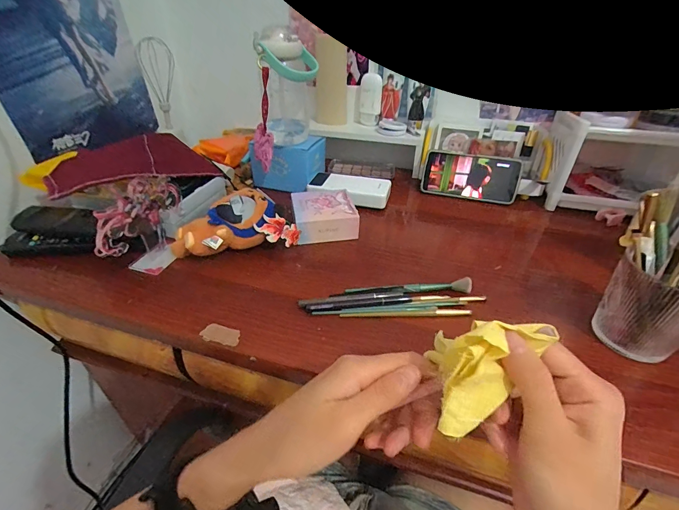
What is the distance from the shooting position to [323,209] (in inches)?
19.84

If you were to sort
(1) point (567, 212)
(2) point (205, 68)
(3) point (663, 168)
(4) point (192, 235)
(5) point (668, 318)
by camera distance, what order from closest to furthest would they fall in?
(5) point (668, 318)
(4) point (192, 235)
(1) point (567, 212)
(3) point (663, 168)
(2) point (205, 68)

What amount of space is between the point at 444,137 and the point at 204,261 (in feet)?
1.755

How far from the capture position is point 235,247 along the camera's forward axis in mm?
454

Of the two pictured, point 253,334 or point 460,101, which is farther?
point 460,101

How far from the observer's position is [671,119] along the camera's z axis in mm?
511

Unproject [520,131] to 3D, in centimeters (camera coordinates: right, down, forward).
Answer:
(35.9, -24.4, 66.2)

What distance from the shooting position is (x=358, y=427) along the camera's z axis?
19.8 centimetres

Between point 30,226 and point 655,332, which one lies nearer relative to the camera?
point 655,332

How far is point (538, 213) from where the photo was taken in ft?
2.010

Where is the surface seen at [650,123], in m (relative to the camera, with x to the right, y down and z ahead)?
(0.502, -0.213, 0.539)

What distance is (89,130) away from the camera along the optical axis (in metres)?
0.597

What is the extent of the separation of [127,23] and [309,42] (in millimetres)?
335

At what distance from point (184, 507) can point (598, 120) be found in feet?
2.315

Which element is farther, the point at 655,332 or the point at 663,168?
the point at 663,168

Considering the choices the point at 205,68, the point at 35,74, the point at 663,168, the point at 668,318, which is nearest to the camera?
the point at 668,318

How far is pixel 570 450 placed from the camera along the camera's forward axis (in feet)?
0.546

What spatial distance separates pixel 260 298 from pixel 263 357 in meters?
0.085

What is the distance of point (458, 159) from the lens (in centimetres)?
60.8

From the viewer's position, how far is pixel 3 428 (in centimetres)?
54.3

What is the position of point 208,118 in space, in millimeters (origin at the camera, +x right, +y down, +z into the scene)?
(-355, -368, 896)

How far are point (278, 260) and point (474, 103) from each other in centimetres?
50.7

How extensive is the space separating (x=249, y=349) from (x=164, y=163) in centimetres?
31.9
